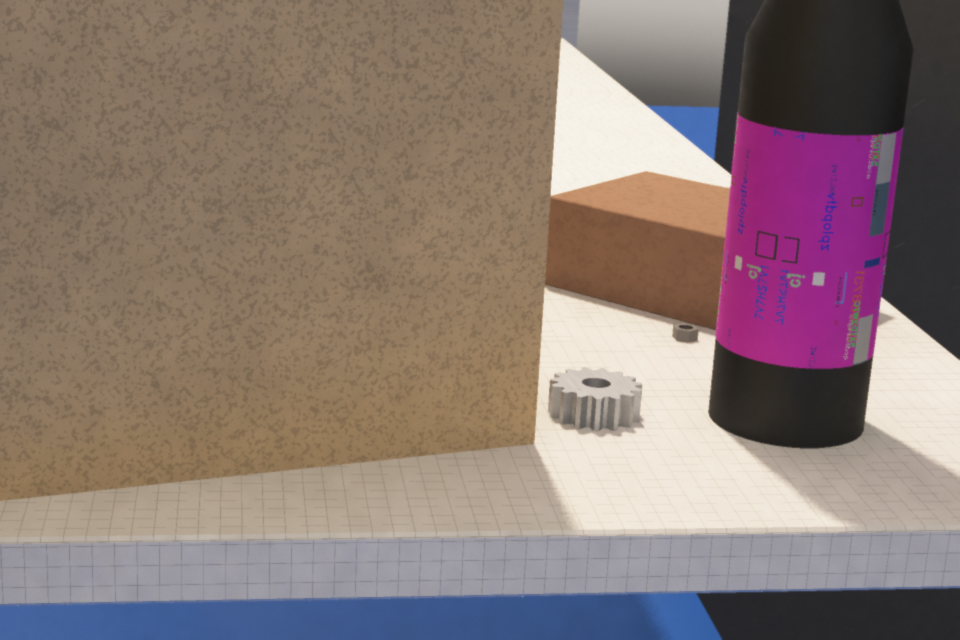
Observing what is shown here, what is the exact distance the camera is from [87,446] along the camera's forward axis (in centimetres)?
68.9

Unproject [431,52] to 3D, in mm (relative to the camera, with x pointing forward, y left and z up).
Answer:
(693, 20, 112)

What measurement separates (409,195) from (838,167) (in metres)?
0.194

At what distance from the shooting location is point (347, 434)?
0.733m

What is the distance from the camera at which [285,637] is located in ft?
6.667

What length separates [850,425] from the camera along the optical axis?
0.789m

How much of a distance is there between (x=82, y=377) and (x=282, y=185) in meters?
0.113

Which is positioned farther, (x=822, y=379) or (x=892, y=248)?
(x=892, y=248)

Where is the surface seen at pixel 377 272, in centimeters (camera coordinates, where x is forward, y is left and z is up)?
(71.4, 4.4, 2.0)

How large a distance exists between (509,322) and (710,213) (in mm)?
275

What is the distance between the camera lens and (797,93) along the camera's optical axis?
0.736m

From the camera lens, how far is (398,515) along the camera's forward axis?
688mm

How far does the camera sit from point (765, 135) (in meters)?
0.750

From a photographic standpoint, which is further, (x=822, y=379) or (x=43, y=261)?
(x=822, y=379)

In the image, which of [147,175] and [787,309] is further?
[787,309]

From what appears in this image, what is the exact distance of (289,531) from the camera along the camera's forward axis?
66.8cm

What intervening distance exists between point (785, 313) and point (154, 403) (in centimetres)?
28.8
